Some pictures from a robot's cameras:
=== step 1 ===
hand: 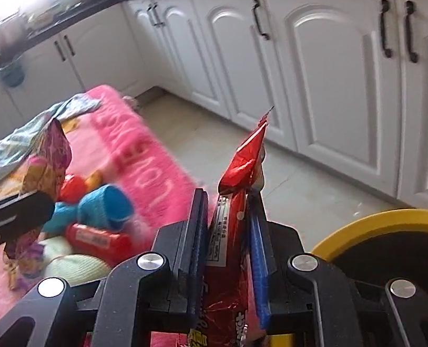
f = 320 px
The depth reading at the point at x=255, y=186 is 0.12 metres.
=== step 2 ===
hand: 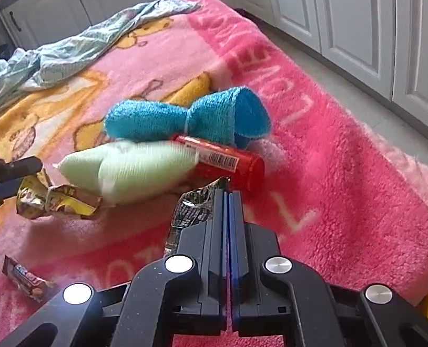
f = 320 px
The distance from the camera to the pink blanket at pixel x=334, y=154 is 0.26 metres.
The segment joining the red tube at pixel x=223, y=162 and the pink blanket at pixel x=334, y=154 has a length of 0.09 metres.
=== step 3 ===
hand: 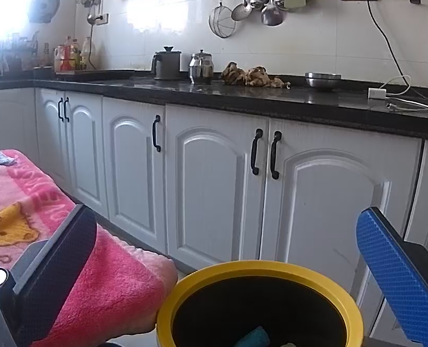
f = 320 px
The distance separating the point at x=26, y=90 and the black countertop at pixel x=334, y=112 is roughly 1.83 metres.
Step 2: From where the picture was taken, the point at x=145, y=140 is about 0.31 metres away.
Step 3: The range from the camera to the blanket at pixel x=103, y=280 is 0.38 metres.
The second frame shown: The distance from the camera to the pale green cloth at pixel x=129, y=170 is 0.27 metres.
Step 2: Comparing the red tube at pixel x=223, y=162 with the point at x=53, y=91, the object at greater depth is the point at x=53, y=91.
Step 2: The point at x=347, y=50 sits 1.01 metres from the camera.
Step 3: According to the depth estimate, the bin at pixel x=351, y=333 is 0.36 metres from the camera.
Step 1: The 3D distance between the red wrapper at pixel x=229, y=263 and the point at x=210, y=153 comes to 1.35 metres.
